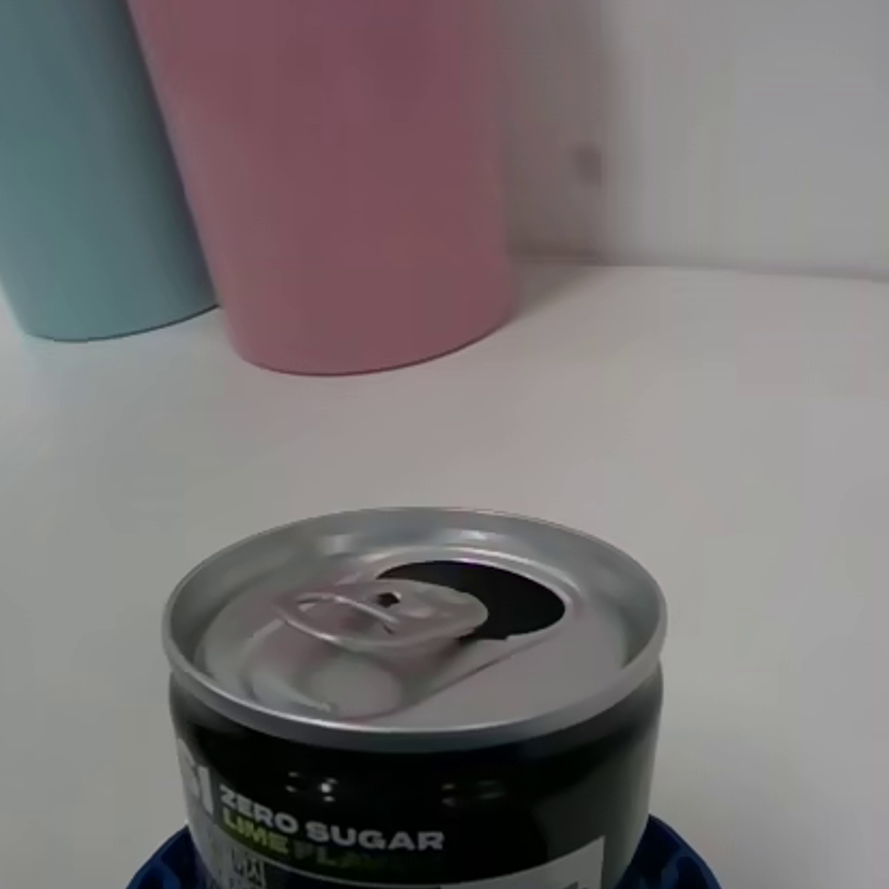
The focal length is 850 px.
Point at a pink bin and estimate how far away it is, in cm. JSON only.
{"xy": [318, 69], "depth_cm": 31.1}
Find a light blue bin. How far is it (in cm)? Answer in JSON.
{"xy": [26, 59], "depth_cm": 37.5}
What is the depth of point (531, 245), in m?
0.473
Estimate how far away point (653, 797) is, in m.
0.190
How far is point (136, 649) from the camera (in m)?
0.253
